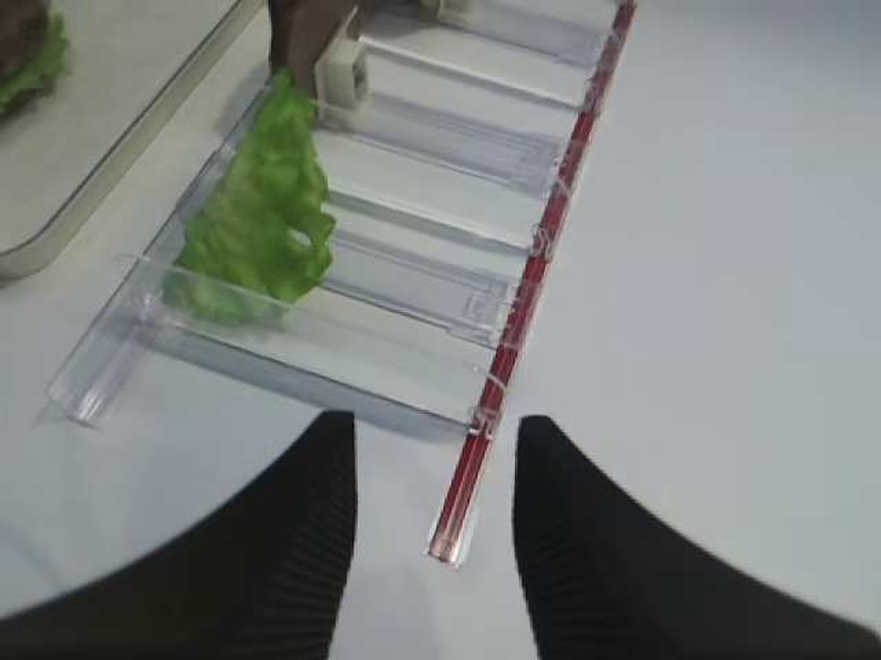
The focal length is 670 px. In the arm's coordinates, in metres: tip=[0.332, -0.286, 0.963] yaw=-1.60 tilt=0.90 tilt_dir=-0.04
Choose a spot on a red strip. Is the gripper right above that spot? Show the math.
Red strip: at (472, 461)
Spot straight below the gripper: (430, 581)
Offset right in the image ≈ 0.018 m
Offset up in the image ≈ 0.049 m
Image right, in the arm's axes = (cos(yaw), sin(yaw)) = (cos(-1.60), sin(-1.60)) = (-0.029, -1.000)
Image up, in the arm's axes = (-sin(yaw), cos(yaw)) = (1.000, -0.029)
Move = offset right × image right + offset up × image up = 0.018 × (-0.029, -1.000) + 0.049 × (1.000, -0.029) = (0.048, -0.019) m
Goal = tip + move = (0.332, -0.286) + (0.048, -0.019) = (0.380, -0.305) m
Distance to move = √(0.048² + (-0.019)²) = 0.052 m
Lined up (within 0.02 m)? 0.052 ≥ 0.02, so no
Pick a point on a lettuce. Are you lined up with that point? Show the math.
Lettuce: at (258, 237)
Spot straight below the gripper: (430, 581)
Offset right in the image ≈ -0.077 m
Offset up in the image ≈ 0.133 m
Image right, in the arm's axes = (cos(yaw), sin(yaw)) = (cos(-1.60), sin(-1.60)) = (-0.029, -1.000)
Image up, in the arm's axes = (-sin(yaw), cos(yaw)) = (1.000, -0.029)
Move = offset right × image right + offset up × image up = -0.077 × (-0.029, -1.000) + 0.133 × (1.000, -0.029) = (0.135, 0.073) m
Goal = tip + move = (0.332, -0.286) + (0.135, 0.073) = (0.467, -0.213) m
Distance to move = √(0.135² + 0.073²) = 0.153 m
Lined up (within 0.02 m)? 0.153 ≥ 0.02, so no
